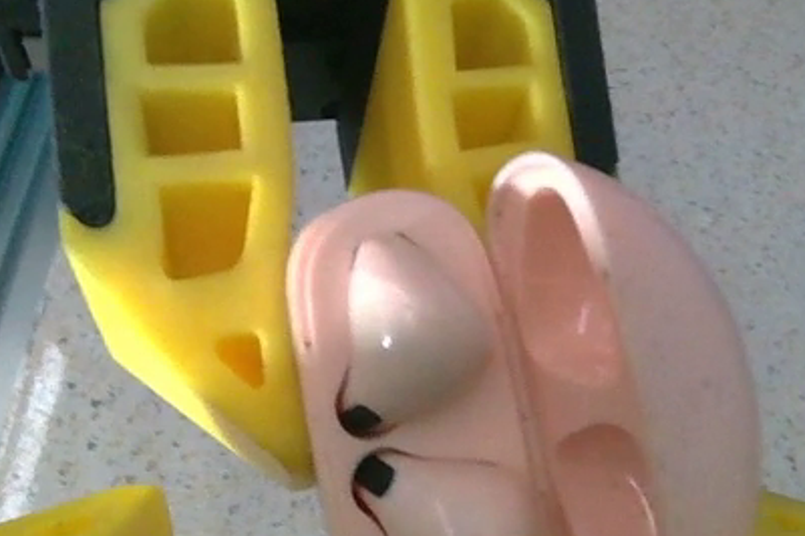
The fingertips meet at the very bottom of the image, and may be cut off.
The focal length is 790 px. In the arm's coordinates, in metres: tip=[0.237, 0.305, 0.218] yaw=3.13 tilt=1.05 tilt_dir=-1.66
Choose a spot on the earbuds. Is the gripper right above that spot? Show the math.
Earbuds: pixel (417, 321)
Where the gripper would land: (427, 524)
Error right in the image ≈ -0.005 m
Error up in the image ≈ 0.011 m
Image right, in the arm's axes = (cos(yaw), sin(yaw)) = (cos(3.13), sin(3.13)) = (-1.000, 0.012)
Image up, in the arm's axes = (-sin(yaw), cos(yaw)) = (-0.012, -1.000)
Move = error right * image right + error up * image up = -0.005 * (-1.000, 0.012) + 0.011 * (-0.012, -1.000) = (0.005, -0.011) m
Target = tip + move = (0.237, 0.305) + (0.005, -0.011) = (0.242, 0.294) m
Distance to move = sqrt(0.005^2 + (-0.011)^2) = 0.012 m
Lined up (within 0.02 m)? 0.012 < 0.02, so yes
